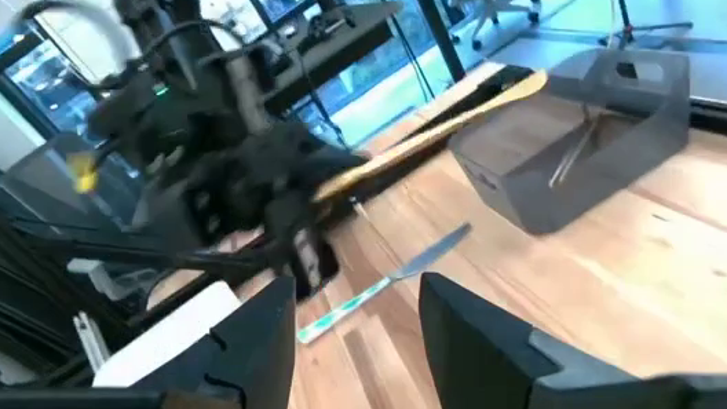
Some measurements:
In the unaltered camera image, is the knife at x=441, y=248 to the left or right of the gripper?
right

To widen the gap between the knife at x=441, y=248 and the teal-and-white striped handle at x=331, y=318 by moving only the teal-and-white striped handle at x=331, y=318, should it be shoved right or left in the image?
left

